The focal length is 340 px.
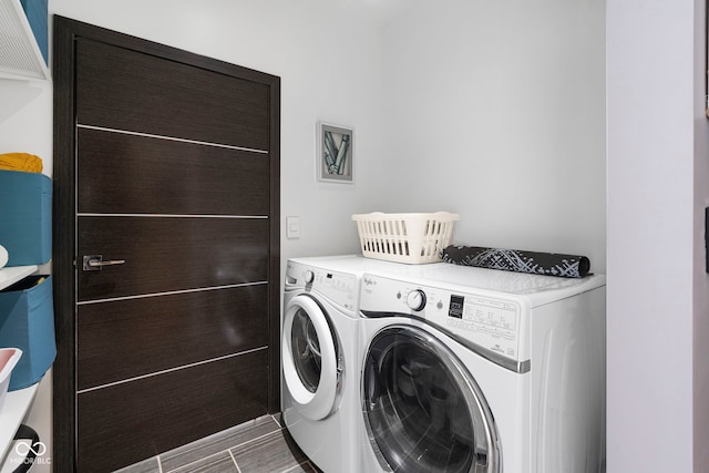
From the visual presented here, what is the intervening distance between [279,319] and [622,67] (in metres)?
1.82

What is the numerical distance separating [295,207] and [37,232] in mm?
1134

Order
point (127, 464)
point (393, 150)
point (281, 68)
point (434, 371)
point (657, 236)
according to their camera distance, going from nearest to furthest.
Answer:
point (657, 236)
point (434, 371)
point (127, 464)
point (281, 68)
point (393, 150)

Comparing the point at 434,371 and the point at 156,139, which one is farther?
the point at 156,139

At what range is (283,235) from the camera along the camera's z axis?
1988mm

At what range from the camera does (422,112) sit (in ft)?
6.90

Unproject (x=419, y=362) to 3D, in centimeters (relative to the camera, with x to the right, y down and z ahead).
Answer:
(21, 41, 111)

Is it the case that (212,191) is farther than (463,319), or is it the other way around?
(212,191)

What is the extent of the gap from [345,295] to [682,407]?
96cm

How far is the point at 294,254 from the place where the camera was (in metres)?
2.03

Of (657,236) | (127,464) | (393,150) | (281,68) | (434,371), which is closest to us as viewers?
(657,236)

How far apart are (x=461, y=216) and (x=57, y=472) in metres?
2.15

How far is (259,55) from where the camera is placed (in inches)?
74.6

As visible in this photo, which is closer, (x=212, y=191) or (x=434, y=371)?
(x=434, y=371)

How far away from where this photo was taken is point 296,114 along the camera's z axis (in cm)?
202

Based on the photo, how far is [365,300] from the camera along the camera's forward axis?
1231 millimetres

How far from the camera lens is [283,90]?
1.97 metres

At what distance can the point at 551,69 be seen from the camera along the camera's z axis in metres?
1.50

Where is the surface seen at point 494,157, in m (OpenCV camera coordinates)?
(0.71, -0.40, 1.73)

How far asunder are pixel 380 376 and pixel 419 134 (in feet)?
4.88

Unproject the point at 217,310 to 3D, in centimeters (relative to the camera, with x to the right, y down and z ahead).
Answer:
(-71, 39, 178)

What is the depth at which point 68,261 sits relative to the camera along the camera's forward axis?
4.59 feet

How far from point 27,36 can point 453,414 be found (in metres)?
1.73
